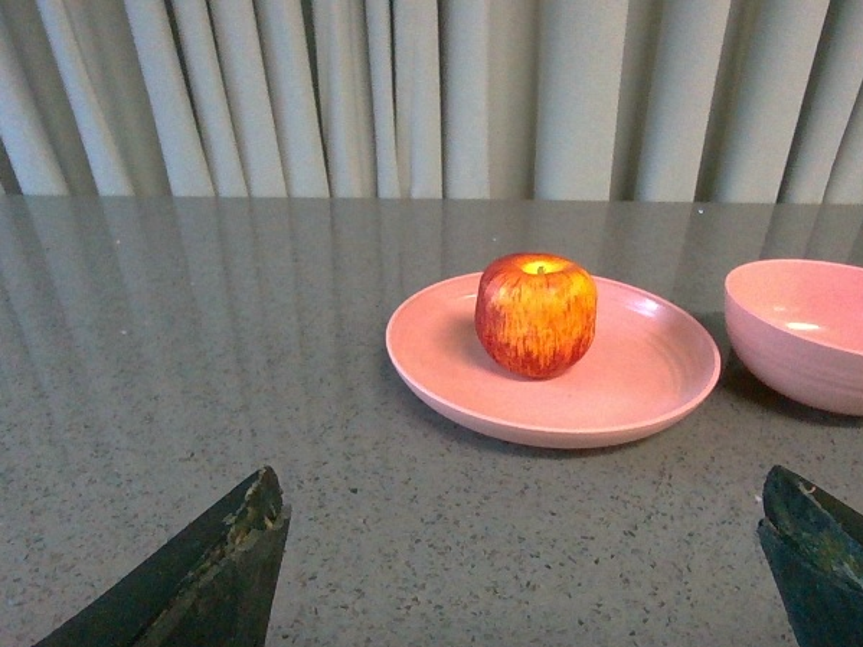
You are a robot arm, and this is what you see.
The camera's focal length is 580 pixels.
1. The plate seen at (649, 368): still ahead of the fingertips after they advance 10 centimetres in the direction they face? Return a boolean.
True
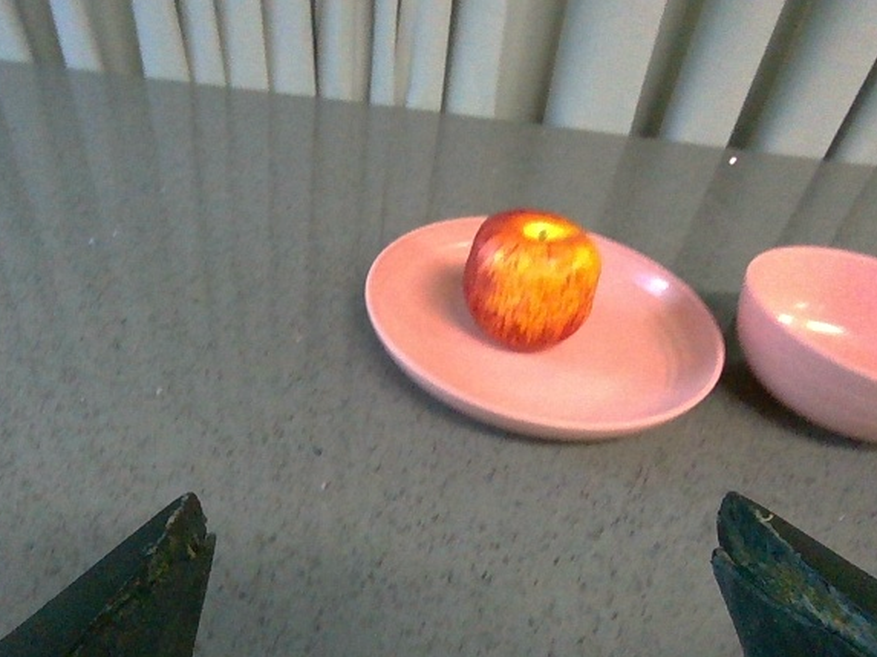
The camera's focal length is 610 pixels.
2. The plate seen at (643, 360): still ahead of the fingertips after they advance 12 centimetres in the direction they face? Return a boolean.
True
